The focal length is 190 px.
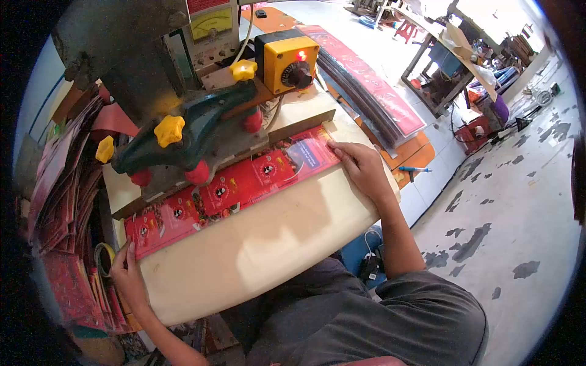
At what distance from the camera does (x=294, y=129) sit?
42.1 centimetres

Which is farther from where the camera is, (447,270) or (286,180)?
(447,270)

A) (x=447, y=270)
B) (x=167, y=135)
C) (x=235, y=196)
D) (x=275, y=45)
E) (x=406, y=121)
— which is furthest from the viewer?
(x=447, y=270)

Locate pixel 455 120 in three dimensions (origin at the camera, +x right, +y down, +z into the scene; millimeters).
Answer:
(2314, -868, 1977)

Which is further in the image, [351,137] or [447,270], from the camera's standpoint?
[447,270]

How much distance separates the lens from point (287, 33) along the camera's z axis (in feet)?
0.688

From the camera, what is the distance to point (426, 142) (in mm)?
489

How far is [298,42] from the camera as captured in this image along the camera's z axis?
0.668 feet

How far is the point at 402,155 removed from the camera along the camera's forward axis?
17.68 inches

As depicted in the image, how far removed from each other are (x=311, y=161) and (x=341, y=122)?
14.5 cm

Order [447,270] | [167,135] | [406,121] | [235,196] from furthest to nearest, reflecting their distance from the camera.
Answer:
[447,270], [406,121], [235,196], [167,135]

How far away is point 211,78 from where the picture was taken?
0.256m

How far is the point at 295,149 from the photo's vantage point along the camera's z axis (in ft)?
1.329

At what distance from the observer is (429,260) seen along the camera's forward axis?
0.669 meters

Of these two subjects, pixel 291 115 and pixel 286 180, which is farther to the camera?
pixel 291 115

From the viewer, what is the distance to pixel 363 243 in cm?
69.2

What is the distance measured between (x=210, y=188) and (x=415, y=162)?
1.677 feet

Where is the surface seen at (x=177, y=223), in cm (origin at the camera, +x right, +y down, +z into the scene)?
(-24.7, 9.1, 31.1)

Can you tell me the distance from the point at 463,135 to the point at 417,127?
7.449 ft

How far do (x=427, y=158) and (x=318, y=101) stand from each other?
0.361m

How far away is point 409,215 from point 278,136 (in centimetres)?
135.6

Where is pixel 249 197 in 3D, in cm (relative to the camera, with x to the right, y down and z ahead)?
(-9.8, 3.7, 35.2)

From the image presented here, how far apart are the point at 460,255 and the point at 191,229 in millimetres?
926
